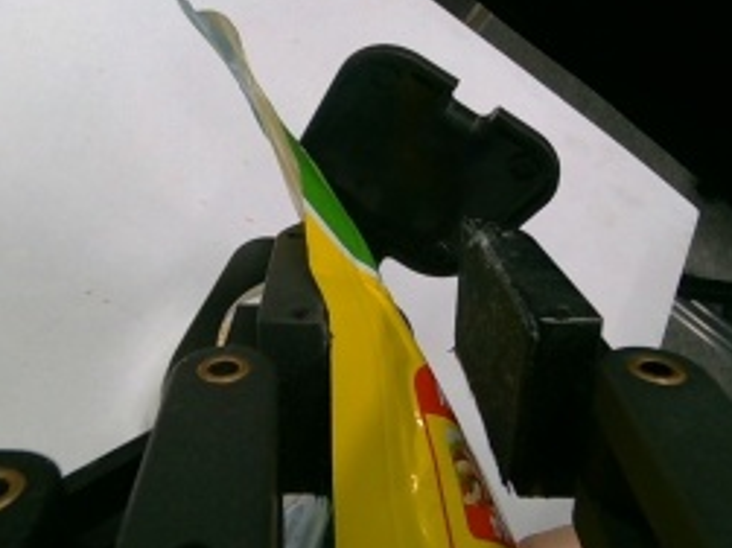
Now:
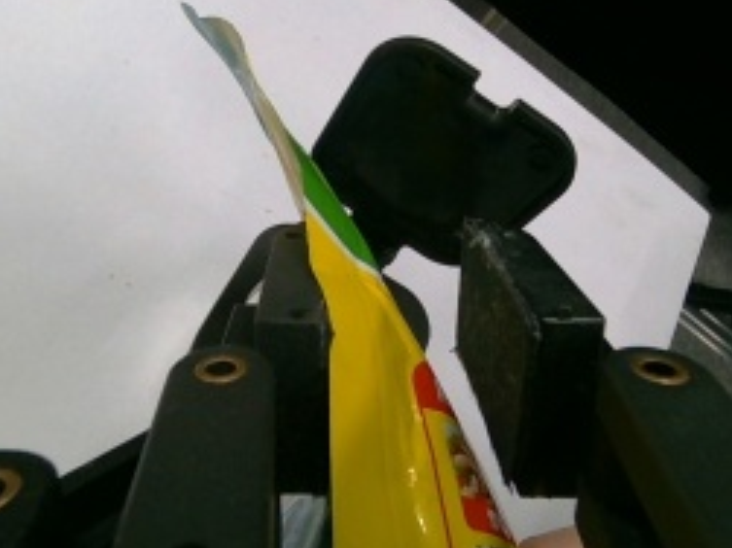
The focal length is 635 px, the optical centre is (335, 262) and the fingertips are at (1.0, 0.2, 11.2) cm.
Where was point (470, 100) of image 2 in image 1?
[449, 109]
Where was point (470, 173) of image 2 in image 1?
[452, 182]
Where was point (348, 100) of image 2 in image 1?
[324, 109]
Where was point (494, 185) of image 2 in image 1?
[476, 193]
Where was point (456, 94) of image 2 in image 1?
[434, 103]
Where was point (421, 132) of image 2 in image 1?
[399, 142]
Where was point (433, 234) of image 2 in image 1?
[415, 244]
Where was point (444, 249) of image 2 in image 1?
[426, 259]
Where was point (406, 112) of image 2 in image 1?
[383, 122]
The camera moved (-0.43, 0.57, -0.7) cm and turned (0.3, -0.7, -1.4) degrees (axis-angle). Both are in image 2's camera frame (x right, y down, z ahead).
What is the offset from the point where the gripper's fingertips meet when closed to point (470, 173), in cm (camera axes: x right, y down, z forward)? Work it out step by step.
In image 1: (452, 182)
Lens distortion: small
Corrected for the turn = (452, 182) rotated by (-0.3, 0.7, 1.4) degrees = (462, 188)
Shift in y = 188 − 173 = 15 px
Pixels from centre = 188 − 262 = -74 px
Depth = (focal length × move down − pixels from centre × move ahead) ÷ shift = (635 × 0.57 − (-74) × (-0.7)) ÷ 15 = (361.95 − 51.8) ÷ 15 = 310.15 ÷ 15 = 20.7 cm
Right of the camera = (x − centre x) × depth ÷ focal length = (470 − 335) × 20.7 ÷ 635 = 4.4 cm
Down from the camera = (y − centre y) × depth ÷ focal length = (173 − 262) × 20.7 ÷ 635 = -2.9 cm
From the fingertips = (right, down, depth) − fingertips = (4.4, -2.9, 20.7) − (1.0, 0.2, 11.2) = (3.4, -3.1, 9.5) cm
Is that point where the fingertips would close? no
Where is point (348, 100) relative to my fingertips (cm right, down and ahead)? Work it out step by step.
In image 1: (324, 109)
Lens distortion: small
Corrected for the turn = (324, 109) rotated by (-0.3, 0.7, 1.4) degrees = (335, 112)
Shift in x = 335 − 348 = -13 px
Pixels from centre = 335 − 335 = 0 px
Depth = (focal length × move right − pixels from centre × move ahead) ÷ shift = (635 × (-0.43) − 0 × (-0.7)) ÷ (-13) = (-273.05 − 0) ÷ (-13) = -273.05 ÷ (-13) = 21.0 cm
Right of the camera = (x − centre x) × depth ÷ focal length = (348 − 335) × 21.0 ÷ 635 = 0.4 cm
Down from the camera = (y − centre y) × depth ÷ focal length = (100 − 262) × 21.0 ÷ 635 = -5.4 cm
From the fingertips = (right, down, depth) − fingertips = (0.4, -5.4, 21.0) − (1.0, 0.2, 11.2) = (-0.6, -5.6, 9.8) cm
Is that point where the fingertips would close? no
